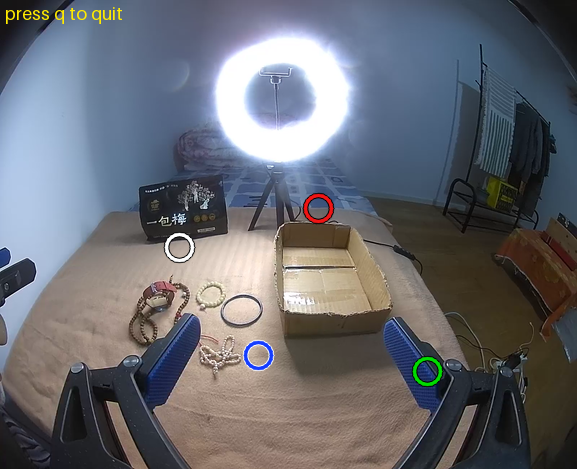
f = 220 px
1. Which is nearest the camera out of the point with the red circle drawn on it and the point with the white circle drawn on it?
point with the white circle drawn on it
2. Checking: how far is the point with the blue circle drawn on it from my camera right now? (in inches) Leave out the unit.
11.6
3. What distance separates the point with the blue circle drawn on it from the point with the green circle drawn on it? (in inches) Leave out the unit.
10.8
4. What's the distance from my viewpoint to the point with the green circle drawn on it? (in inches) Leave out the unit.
2.4
